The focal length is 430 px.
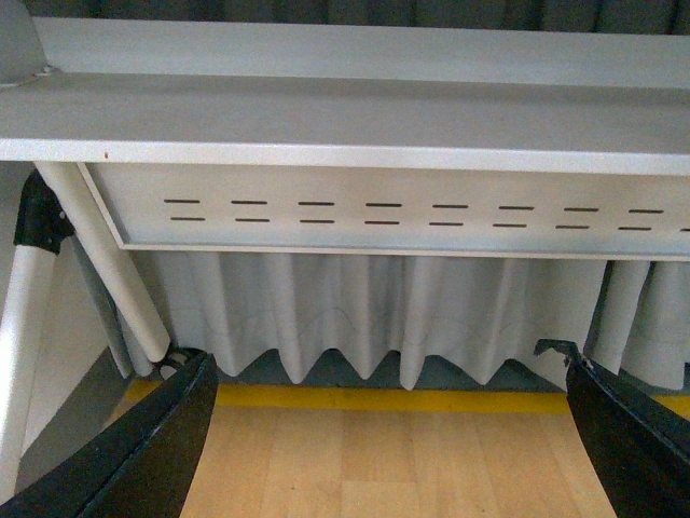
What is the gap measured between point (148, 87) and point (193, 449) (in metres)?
0.545

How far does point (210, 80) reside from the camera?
0.554 m

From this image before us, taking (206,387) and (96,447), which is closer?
(96,447)

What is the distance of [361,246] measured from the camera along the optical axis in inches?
24.31

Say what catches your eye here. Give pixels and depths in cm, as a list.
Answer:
- slanting white leg (102, 260): 59.2 cm

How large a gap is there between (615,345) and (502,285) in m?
0.231

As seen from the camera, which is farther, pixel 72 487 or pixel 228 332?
pixel 228 332

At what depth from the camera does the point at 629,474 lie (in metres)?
0.079

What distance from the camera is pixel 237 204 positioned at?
0.575 meters

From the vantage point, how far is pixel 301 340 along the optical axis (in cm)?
78.2

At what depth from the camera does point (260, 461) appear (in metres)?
0.706

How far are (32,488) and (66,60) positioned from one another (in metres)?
0.654

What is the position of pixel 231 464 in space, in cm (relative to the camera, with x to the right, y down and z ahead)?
(-18.6, 32.6, 70.0)

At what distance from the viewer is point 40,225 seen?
533mm

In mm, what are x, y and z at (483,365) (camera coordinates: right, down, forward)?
(255, 184, 790)

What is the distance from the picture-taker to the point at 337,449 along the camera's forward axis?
72.9cm

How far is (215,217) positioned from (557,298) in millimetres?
563

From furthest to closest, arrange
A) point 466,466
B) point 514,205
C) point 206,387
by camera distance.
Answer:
point 466,466 → point 514,205 → point 206,387
